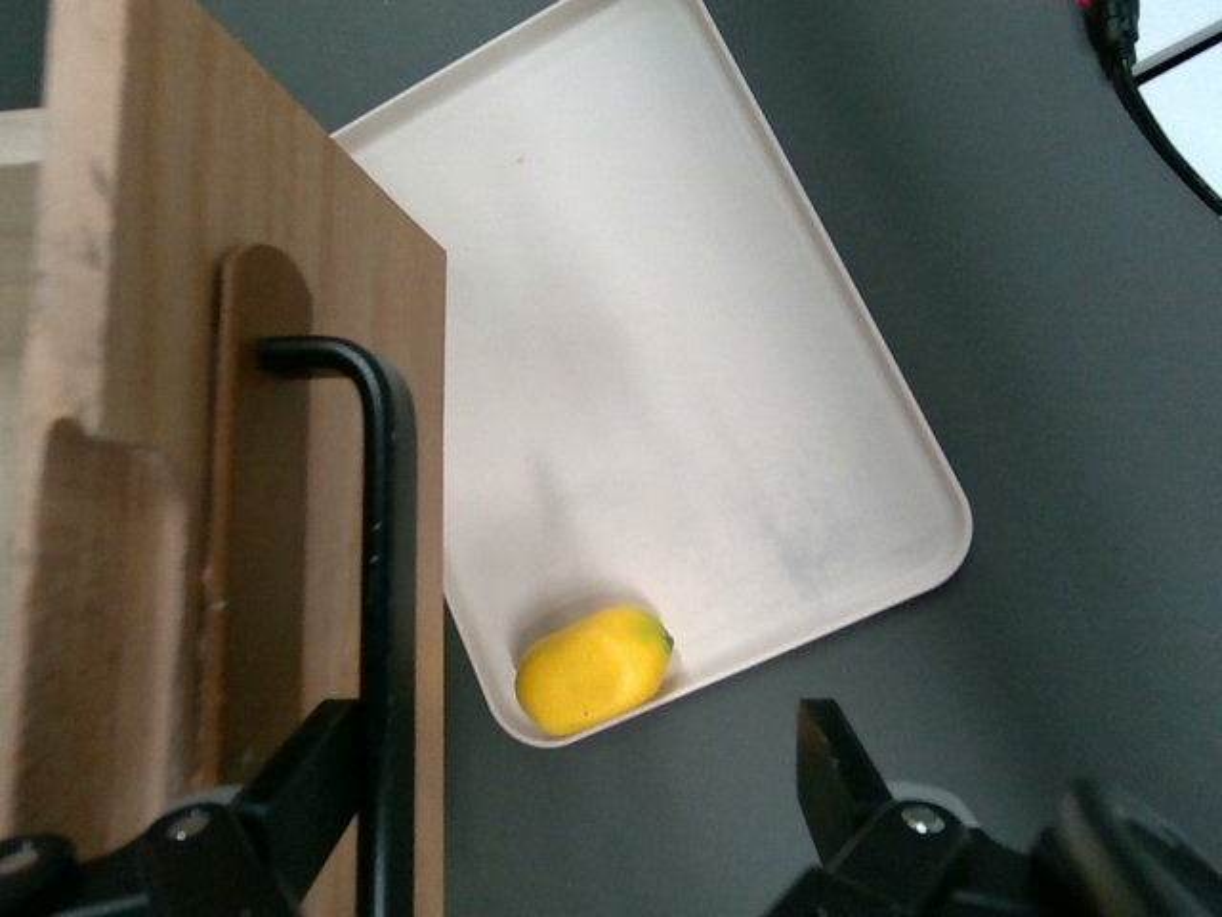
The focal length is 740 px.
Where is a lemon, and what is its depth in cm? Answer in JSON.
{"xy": [600, 667], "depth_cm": 34.9}
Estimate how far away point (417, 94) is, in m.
0.436
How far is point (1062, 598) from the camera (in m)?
0.352
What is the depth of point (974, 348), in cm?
36.8
